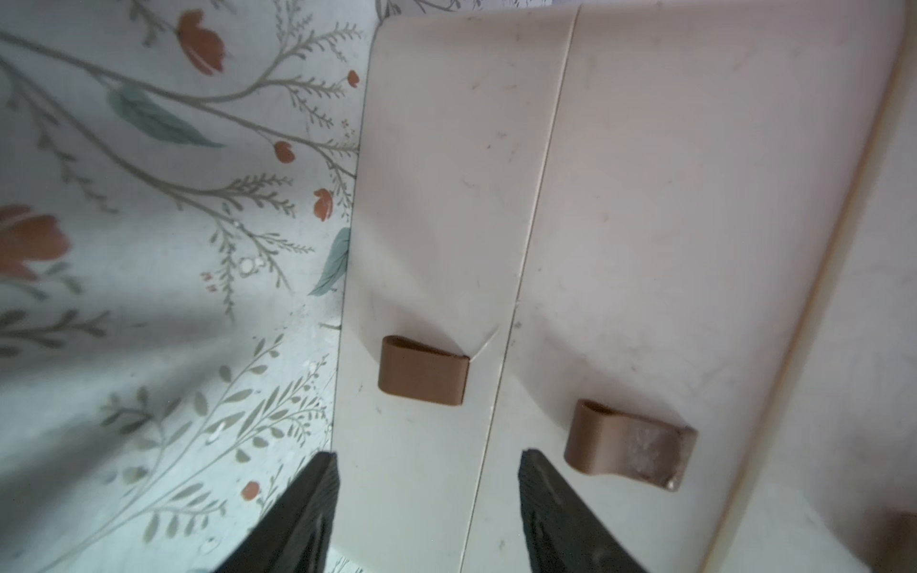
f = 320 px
For the tool tip to get to the handle seen at (421, 372), move it 1 cm left, 0 cm up and 4 cm forward.
